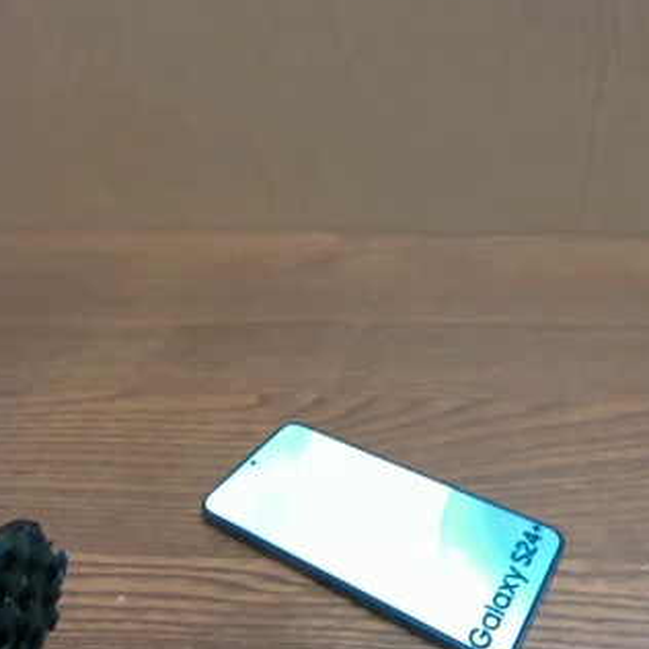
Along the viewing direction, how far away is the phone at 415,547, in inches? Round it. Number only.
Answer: 12
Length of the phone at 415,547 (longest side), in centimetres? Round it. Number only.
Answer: 16
